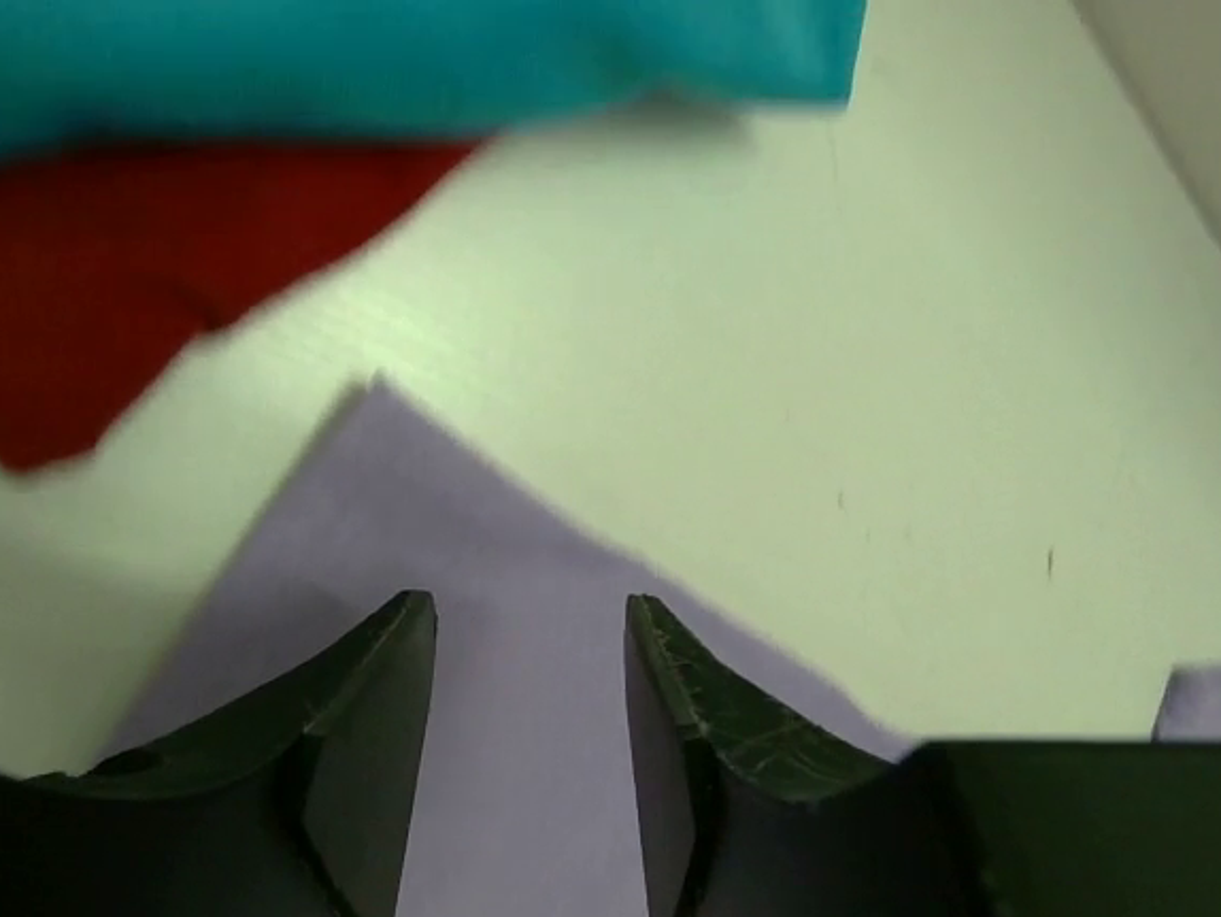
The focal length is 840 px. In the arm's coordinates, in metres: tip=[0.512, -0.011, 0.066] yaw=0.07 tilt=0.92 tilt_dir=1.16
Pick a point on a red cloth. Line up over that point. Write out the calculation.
Red cloth: pixel (54, 281)
Where the gripper would land: (417, 571)
Gap right in the picture ≈ -0.070 m
Gap up in the picture ≈ 0.056 m
Picture right, in the arm's axes = (cos(yaw), sin(yaw)) = (cos(0.07), sin(0.07)) = (0.998, 0.070)
Picture up, in the arm's axes = (-sin(yaw), cos(yaw)) = (-0.070, 0.998)
Move = gap right · picture right + gap up · picture up = -0.070 · (0.998, 0.070) + 0.056 · (-0.070, 0.998) = (-0.074, 0.051) m
Goal = tip + move = (0.512, -0.011) + (-0.074, 0.051) = (0.438, 0.040) m
Distance to move = √((-0.074)² + 0.051²) = 0.090 m
Lined up before moving (within 0.02 m)? 0.090 ≥ 0.02, so no
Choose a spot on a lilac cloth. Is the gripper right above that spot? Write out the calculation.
Lilac cloth: pixel (522, 909)
Where the gripper would land: (417, 571)
Gap right in the picture ≈ 0.030 m
Gap up in the picture ≈ -0.093 m
Picture right, in the arm's axes = (cos(yaw), sin(yaw)) = (cos(0.07), sin(0.07)) = (0.998, 0.070)
Picture up, in the arm's axes = (-sin(yaw), cos(yaw)) = (-0.070, 0.998)
Move = gap right · picture right + gap up · picture up = 0.030 · (0.998, 0.070) + (-0.093) · (-0.070, 0.998) = (0.036, -0.091) m
Goal = tip + move = (0.512, -0.011) + (0.036, -0.091) = (0.548, -0.102) m
Distance to move = √(0.036² + (-0.091)²) = 0.098 m
Lined up (within 0.02 m)? 0.098 ≥ 0.02, so no
